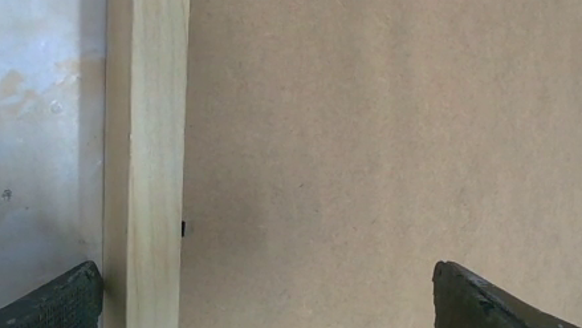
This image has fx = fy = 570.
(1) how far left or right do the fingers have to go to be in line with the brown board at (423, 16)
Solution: right 0.057 m
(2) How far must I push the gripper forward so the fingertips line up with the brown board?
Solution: approx. 0.105 m
